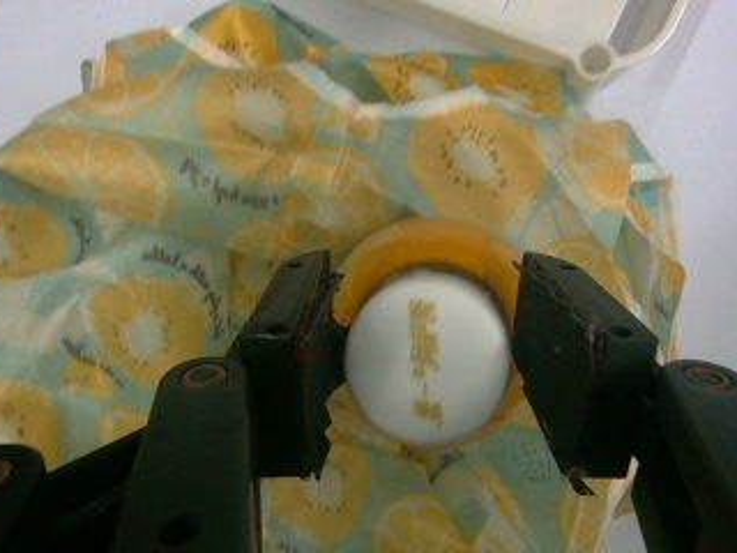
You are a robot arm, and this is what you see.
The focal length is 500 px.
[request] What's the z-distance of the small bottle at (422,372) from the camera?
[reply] 10.0 centimeters.
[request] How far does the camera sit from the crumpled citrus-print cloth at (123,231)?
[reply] 19.0 centimeters.
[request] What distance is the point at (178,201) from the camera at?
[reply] 17.7 centimeters.
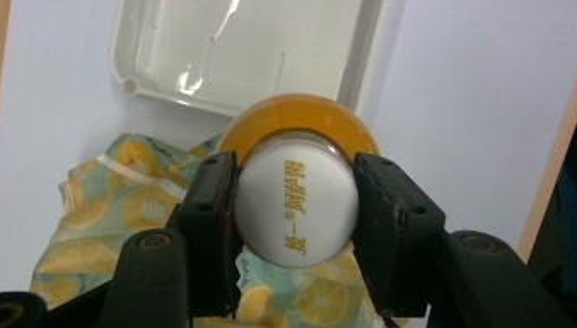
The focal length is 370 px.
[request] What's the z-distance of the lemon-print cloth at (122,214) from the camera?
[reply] 25.4 centimeters.
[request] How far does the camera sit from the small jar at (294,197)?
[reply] 9.2 centimeters.
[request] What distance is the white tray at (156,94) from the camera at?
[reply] 29.6 centimeters.
